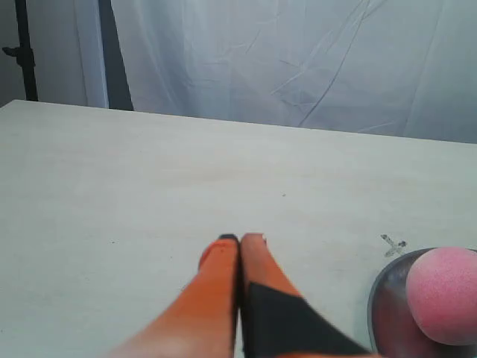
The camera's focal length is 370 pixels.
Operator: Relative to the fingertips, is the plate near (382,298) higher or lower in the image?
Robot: The plate near (382,298) is lower in the image.
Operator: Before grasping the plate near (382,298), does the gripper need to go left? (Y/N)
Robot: N.
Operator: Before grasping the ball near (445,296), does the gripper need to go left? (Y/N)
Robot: N.
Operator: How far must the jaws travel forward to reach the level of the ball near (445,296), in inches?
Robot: Still 5.2 inches.
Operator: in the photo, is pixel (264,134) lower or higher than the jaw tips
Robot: Pixel (264,134) is higher in the photo.
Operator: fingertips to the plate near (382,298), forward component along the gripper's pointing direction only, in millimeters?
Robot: Approx. 172 millimeters.
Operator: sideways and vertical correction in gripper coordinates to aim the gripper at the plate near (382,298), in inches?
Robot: Go 5.2 inches right and 6.4 inches down.
